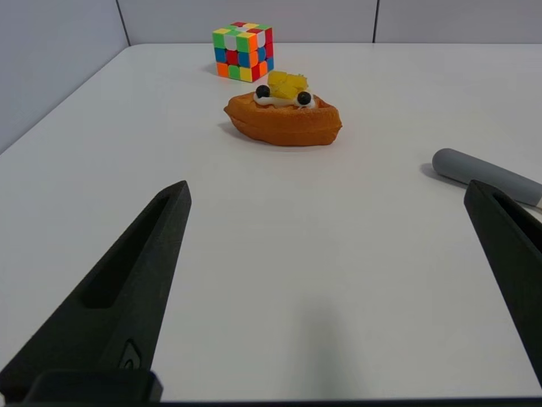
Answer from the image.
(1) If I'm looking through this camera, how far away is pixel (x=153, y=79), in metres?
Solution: 0.501m
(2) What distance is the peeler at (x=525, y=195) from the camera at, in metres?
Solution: 0.257m
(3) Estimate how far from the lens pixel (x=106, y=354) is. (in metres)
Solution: 0.067m
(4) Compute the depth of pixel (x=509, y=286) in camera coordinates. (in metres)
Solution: 0.090m
